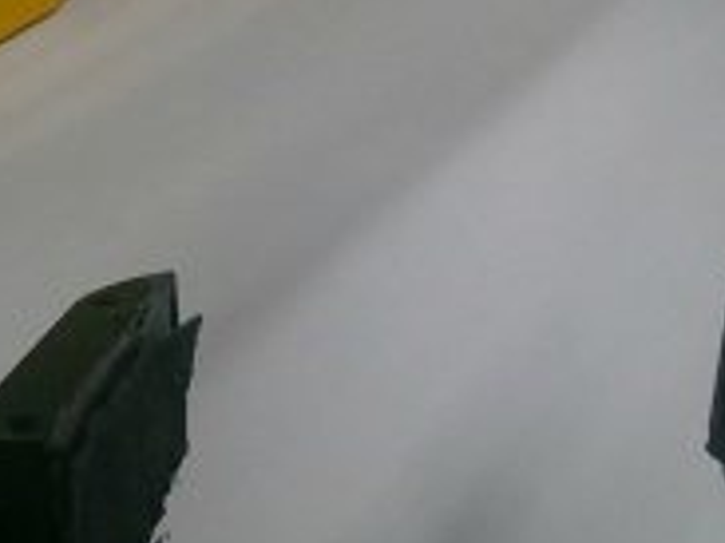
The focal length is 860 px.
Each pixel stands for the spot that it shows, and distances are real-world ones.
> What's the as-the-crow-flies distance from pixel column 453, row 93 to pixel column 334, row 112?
~1.3 inches
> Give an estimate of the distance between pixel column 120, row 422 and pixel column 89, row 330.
~0.5 inches
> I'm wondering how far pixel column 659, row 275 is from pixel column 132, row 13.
~6.5 inches
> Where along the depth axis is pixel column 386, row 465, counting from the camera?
~6.9 inches
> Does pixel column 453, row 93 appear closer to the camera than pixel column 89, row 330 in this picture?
no
